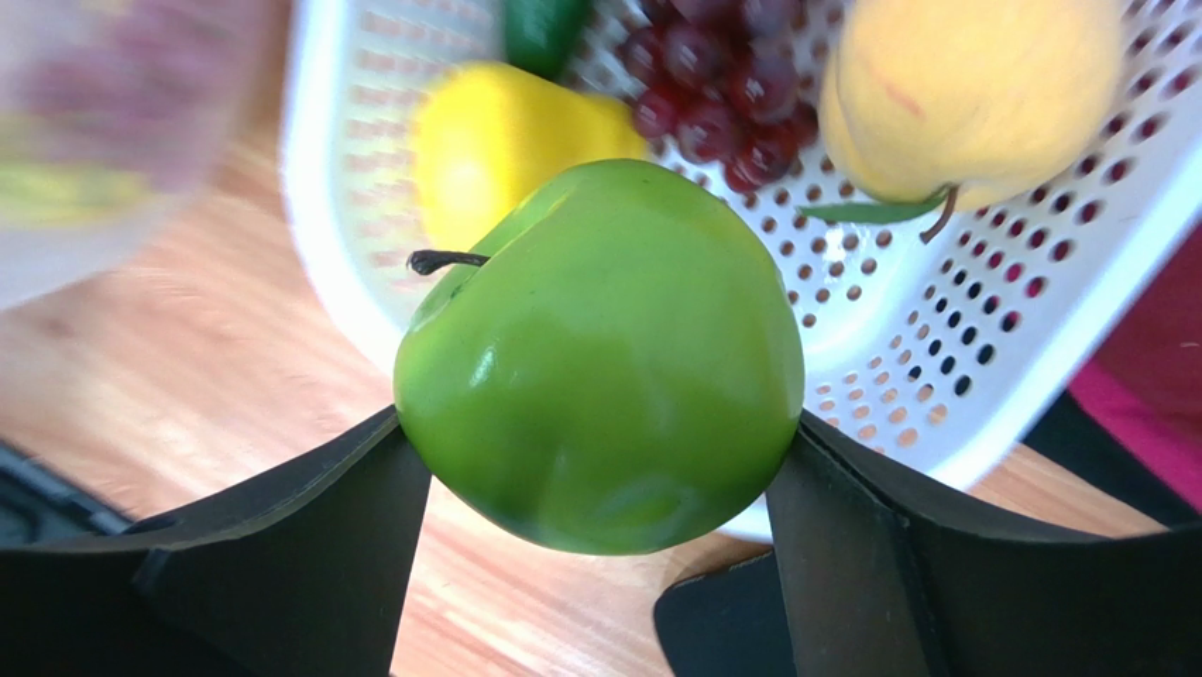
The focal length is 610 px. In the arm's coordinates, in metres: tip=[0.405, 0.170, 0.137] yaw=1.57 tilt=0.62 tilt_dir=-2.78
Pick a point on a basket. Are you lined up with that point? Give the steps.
Basket: at (952, 325)
Where the gripper would land, going straight down: (590, 406)
Gap right in the image ≈ 0.105 m
Gap up in the image ≈ 0.003 m
Image right, in the arm's axes = (cos(yaw), sin(yaw)) = (cos(1.57), sin(1.57)) = (0.001, 1.000)
Image up, in the arm's axes = (-sin(yaw), cos(yaw)) = (-1.000, 0.001)
Move = gap right × image right + gap up × image up = 0.105 × (0.001, 1.000) + 0.003 × (-1.000, 0.001) = (-0.003, 0.105) m
New position = tip + move = (0.405, 0.170) + (-0.003, 0.105) = (0.402, 0.275) m
Distance to move = √((-0.003)² + 0.105²) = 0.105 m
Lined up (within 0.02 m)? 0.105 ≥ 0.02, so no
